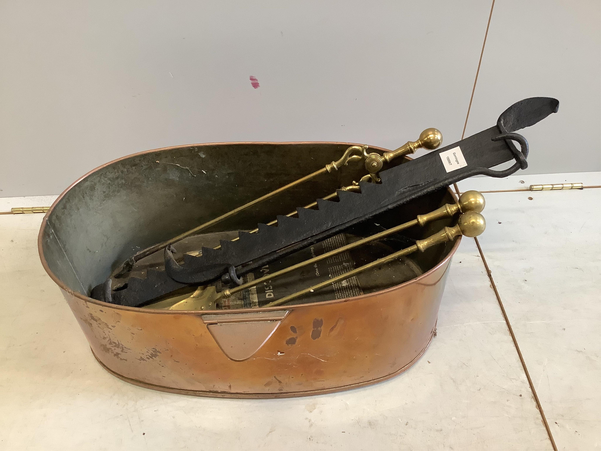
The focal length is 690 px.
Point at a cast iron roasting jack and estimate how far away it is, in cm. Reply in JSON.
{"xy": [329, 213], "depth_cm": 100.9}
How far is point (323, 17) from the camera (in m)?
1.106
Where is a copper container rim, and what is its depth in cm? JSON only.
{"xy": [220, 312], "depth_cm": 82.5}
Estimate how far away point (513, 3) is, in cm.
110.9
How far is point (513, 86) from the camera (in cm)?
122.1
